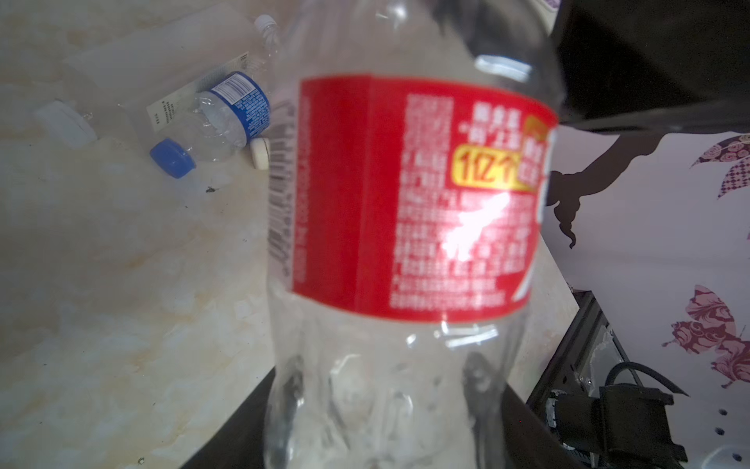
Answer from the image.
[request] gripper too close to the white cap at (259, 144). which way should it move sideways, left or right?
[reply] Right.
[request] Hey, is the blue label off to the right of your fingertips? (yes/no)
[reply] No.
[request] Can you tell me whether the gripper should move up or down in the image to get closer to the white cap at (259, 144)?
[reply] Up.
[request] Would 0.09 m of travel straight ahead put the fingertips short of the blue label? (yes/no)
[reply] Yes.
